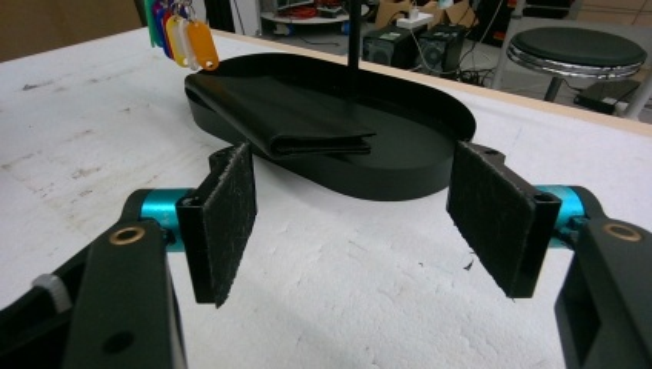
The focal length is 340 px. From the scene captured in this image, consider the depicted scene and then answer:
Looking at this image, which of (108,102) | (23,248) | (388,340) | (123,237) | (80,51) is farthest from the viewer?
(80,51)

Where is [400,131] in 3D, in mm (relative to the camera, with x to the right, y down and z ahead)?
(72, -50, 320)

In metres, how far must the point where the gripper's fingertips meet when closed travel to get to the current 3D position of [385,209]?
0.130

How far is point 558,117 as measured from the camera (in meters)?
0.338

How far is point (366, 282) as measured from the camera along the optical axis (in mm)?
191

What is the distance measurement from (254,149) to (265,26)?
9.462 feet

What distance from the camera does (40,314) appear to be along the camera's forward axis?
0.065 meters

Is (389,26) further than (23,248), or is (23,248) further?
(389,26)

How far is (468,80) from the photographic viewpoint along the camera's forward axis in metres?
1.887

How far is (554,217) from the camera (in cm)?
7.2

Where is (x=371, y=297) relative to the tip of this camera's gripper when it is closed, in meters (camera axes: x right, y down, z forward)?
(0.016, 0.056, 0.071)

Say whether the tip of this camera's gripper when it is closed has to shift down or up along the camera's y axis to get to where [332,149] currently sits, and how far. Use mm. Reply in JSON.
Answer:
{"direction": "up", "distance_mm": 31}

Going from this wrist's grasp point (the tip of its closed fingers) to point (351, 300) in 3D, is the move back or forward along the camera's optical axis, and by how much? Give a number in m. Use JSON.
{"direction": "forward", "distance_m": 0.071}

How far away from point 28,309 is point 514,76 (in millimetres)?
2384

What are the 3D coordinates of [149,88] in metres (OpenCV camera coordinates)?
(-0.219, -0.119, 0.413)

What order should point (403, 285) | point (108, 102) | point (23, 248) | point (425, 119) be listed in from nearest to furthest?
point (403, 285)
point (23, 248)
point (425, 119)
point (108, 102)

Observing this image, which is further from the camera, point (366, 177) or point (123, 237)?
point (366, 177)

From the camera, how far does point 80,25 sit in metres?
1.573

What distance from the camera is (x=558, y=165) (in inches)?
10.85

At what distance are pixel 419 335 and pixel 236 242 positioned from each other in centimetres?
11.9

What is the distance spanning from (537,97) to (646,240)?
2090mm

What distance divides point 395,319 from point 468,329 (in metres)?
0.036

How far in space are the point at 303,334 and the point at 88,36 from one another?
2.009 m

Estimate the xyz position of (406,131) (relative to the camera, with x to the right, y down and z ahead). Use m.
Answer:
(0.077, -0.050, 0.320)

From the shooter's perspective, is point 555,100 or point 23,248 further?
point 555,100

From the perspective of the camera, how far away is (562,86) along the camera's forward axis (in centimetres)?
185.5

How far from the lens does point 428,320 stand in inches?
6.80
